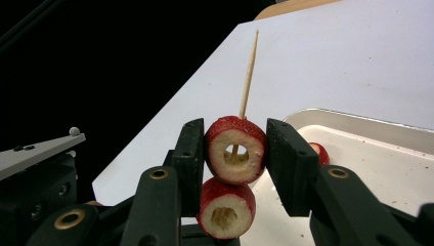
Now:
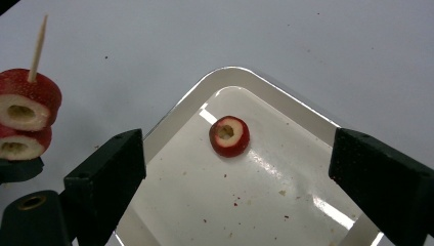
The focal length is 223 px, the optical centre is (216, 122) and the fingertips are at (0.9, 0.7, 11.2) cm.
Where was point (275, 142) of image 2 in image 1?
[356, 158]
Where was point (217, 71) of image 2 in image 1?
[290, 115]
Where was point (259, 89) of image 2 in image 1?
[329, 121]
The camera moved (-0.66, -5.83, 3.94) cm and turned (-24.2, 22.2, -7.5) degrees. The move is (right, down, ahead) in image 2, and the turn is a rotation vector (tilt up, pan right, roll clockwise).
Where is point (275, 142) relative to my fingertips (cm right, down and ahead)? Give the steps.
Match in image 1: (356, 158)
Lens distortion: small
Corrected for the turn = (356, 158) rotated by (24.2, -22.2, 7.5) degrees = (256, 74)
Disparity in y = 74 - 142 = -68 px
Pixels from centre = 74 - 122 = -48 px
Depth = (focal length · move down - pixels from centre · move ahead) / disparity = (223 · (-5.83) - (-48) · 3.94) / (-68) = (-1300.09 - (-189.12)) / (-68) = -1110.97 / (-68) = 16.3 cm
Right of the camera = (x - centre x) · depth / focal length = (275 - 216) · 16.3 / 223 = 4.3 cm
Down from the camera = (y - centre y) · depth / focal length = (142 - 122) · 16.3 / 223 = 1.5 cm
From the fingertips = (right, down, depth) - fingertips = (4.3, 1.5, 16.3) - (0.9, 0.7, 11.2) = (3.4, 0.8, 5.1) cm
Between the fingers? no
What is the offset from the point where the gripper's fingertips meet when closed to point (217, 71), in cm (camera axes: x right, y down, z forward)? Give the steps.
Match in image 1: (290, 115)
Lens distortion: small
Corrected for the turn = (290, 115) rotated by (24.2, -22.2, 7.5) degrees = (210, 20)
Disparity in y = 20 - 71 = -51 px
Pixels from centre = 20 - 122 = -102 px
Depth = (focal length · move down - pixels from centre · move ahead) / disparity = (223 · (-5.83) - (-102) · 3.94) / (-51) = (-1300.09 - (-401.88)) / (-51) = -898.21 / (-51) = 17.6 cm
Right of the camera = (x - centre x) · depth / focal length = (217 - 216) · 17.6 / 223 = 0.1 cm
Down from the camera = (y - centre y) · depth / focal length = (71 - 122) · 17.6 / 223 = -4.0 cm
From the fingertips = (right, down, depth) - fingertips = (0.1, -4.0, 17.6) - (0.9, 0.7, 11.2) = (-0.8, -4.7, 6.4) cm
Between the fingers? no
